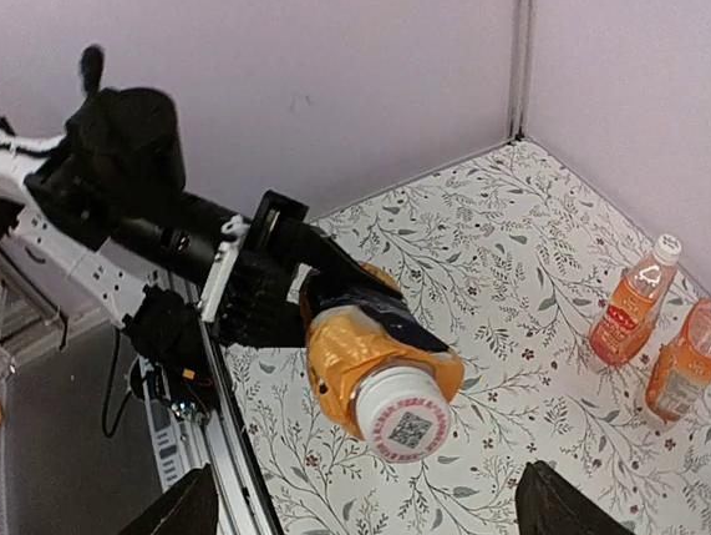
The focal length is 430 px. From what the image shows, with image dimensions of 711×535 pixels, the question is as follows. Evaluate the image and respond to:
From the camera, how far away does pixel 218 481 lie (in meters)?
0.483

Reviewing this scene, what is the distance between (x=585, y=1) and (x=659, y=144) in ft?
0.854

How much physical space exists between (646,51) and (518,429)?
1.874 ft

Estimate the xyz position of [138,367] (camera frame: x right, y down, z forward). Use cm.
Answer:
(-34.6, 15.8, 60.5)

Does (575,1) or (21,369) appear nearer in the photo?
(575,1)

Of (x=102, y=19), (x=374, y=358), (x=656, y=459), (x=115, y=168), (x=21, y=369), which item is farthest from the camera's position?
(x=21, y=369)

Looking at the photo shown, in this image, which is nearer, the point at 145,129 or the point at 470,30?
the point at 145,129

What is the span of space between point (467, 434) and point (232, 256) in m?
0.403

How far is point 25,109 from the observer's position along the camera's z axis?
449 millimetres

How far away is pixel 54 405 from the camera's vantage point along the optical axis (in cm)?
57.2

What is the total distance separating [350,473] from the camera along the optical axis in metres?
0.466

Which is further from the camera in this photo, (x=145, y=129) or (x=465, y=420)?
(x=465, y=420)

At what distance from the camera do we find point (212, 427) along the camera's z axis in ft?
1.728

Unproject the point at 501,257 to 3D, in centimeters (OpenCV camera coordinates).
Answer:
(22.8, -1.6, 63.8)

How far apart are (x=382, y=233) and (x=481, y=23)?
0.433 meters

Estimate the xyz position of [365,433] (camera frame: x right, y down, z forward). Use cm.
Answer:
(0.3, 5.4, 13.0)

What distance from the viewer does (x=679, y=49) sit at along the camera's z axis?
1.370 ft

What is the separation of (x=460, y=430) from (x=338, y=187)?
0.492 meters

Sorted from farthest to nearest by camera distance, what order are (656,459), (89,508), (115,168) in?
1. (89,508)
2. (656,459)
3. (115,168)

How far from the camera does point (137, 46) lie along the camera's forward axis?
47.8cm

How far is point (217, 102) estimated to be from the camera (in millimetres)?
586

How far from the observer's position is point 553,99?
719mm

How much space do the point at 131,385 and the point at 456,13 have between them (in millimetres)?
816
